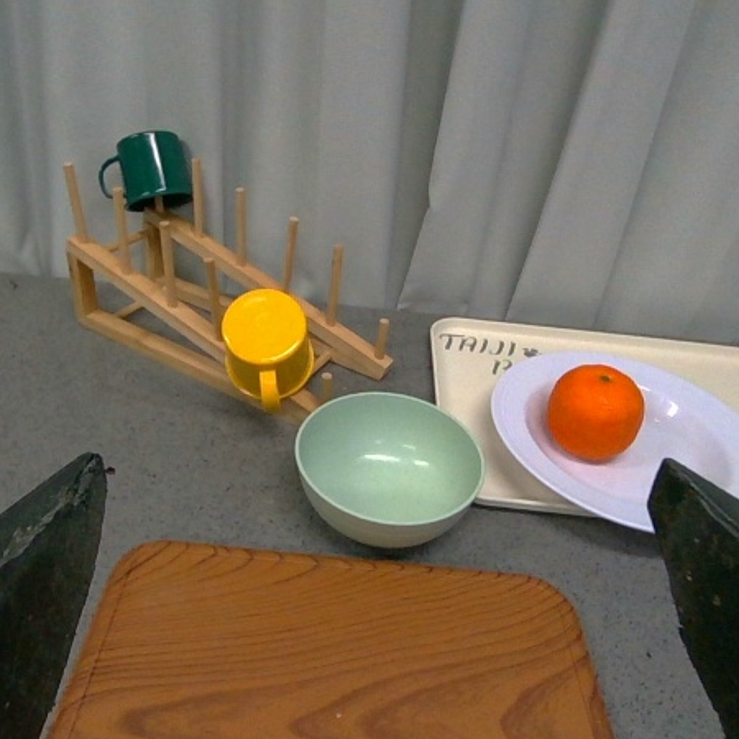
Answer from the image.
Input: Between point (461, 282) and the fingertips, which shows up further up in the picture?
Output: point (461, 282)
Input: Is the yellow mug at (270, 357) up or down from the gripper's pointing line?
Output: down
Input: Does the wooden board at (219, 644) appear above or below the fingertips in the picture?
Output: below
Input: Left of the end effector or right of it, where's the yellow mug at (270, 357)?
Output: left
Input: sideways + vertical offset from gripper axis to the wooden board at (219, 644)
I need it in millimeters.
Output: 65 to the left, 275 down
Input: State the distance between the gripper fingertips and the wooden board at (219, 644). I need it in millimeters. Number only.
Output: 331
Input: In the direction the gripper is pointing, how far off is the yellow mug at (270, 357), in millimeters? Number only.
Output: 359
